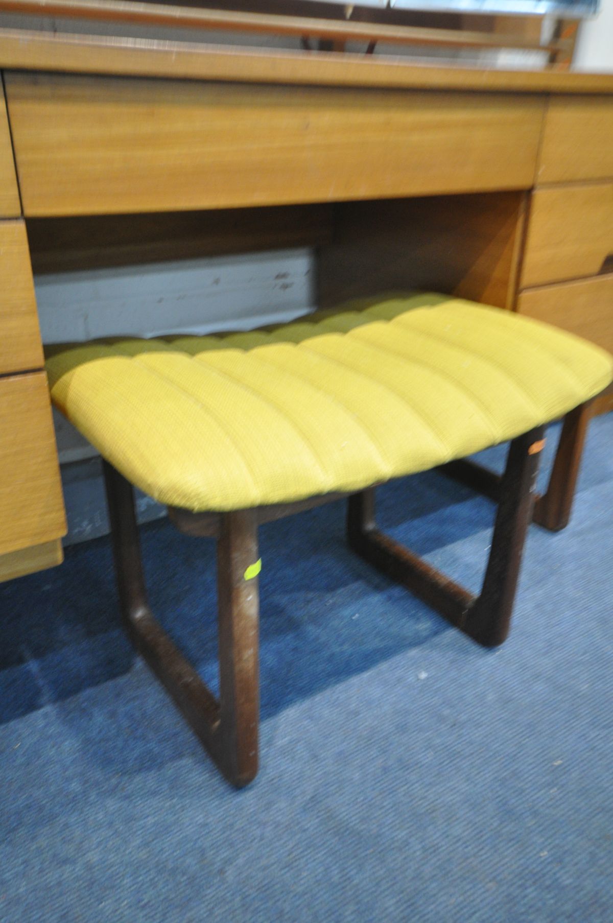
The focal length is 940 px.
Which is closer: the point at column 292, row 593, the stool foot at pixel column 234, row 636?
the stool foot at pixel column 234, row 636
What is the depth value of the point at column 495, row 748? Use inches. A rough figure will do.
Depth: 47 inches.
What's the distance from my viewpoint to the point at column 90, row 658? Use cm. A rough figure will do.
It's about 133 centimetres away.
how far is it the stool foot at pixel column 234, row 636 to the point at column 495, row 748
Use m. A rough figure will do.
0.38 metres or so.
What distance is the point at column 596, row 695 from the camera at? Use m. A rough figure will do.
Estimated at 1.26 metres.
